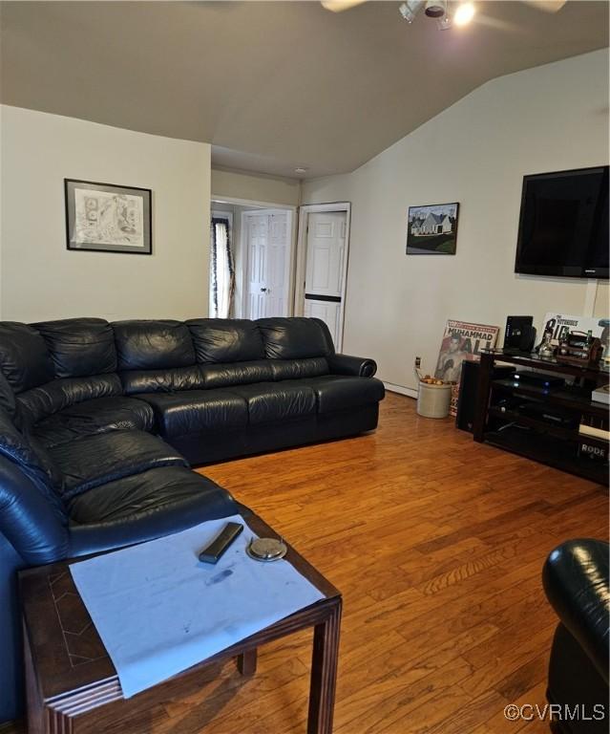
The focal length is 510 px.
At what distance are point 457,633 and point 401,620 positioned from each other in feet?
0.69

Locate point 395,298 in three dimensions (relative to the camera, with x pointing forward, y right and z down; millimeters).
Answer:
(5574, 992, -746)

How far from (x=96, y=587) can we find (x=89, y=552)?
0.70 feet

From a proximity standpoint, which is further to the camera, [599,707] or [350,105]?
[350,105]

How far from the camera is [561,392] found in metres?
3.67

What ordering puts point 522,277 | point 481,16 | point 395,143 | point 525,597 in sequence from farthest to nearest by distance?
point 395,143 → point 522,277 → point 481,16 → point 525,597

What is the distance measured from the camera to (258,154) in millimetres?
5320

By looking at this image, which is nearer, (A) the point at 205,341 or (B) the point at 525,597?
(B) the point at 525,597

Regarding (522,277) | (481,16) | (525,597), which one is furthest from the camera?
(522,277)

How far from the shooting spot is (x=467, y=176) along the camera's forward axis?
473 cm

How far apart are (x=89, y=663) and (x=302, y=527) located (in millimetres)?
1676

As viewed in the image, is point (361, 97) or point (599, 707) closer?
point (599, 707)

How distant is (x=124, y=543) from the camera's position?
59.7 inches

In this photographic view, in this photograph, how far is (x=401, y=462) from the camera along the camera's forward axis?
362cm

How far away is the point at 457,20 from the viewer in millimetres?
2566

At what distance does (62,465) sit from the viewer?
2.17 metres

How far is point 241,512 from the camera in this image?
178 centimetres

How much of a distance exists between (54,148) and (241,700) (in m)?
4.29

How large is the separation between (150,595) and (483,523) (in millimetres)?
2066

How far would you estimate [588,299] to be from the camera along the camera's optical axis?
3887 mm

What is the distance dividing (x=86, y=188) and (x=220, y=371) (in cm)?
211

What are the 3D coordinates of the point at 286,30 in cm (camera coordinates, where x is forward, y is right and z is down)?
(352, -13, -233)

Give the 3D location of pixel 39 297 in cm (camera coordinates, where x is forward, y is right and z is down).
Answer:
(435, -226, -59)
